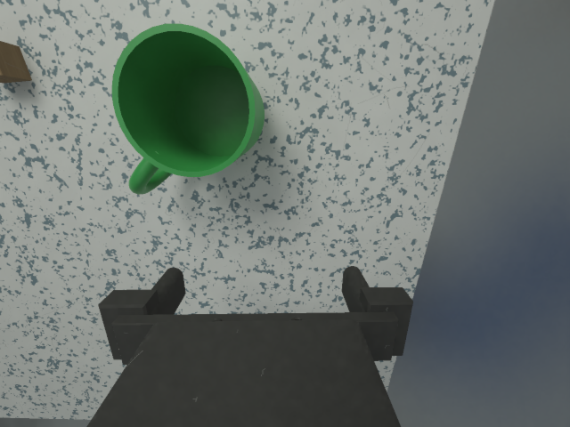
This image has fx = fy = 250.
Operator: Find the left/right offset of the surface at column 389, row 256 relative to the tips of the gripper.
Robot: right by 11.8cm
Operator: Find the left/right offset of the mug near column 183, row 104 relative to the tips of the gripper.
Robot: left by 6.4cm
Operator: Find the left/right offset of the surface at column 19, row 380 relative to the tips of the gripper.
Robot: left by 30.0cm
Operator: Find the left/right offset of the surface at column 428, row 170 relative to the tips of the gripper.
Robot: right by 14.0cm
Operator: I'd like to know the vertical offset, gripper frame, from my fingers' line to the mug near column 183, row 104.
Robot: up by 10.8cm
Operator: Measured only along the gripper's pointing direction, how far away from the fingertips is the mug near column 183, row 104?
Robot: 7.8cm
